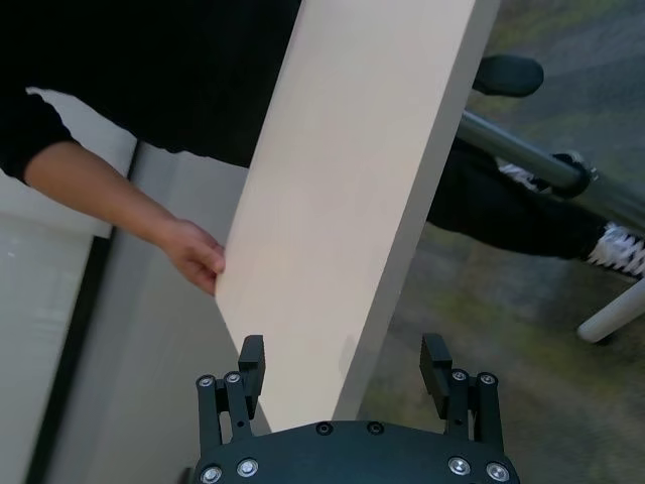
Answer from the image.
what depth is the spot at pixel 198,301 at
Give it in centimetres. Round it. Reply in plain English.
I'd estimate 137 centimetres.
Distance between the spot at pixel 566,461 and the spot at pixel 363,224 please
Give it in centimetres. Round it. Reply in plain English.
Close to 91 centimetres.
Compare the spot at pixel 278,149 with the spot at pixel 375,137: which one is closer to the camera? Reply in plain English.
Closer: the spot at pixel 375,137
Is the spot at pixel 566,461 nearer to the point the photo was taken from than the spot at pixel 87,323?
yep
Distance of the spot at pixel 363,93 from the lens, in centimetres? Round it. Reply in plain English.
Roughly 28 centimetres.
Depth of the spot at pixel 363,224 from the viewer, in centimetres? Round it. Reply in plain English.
I'd say 24 centimetres.
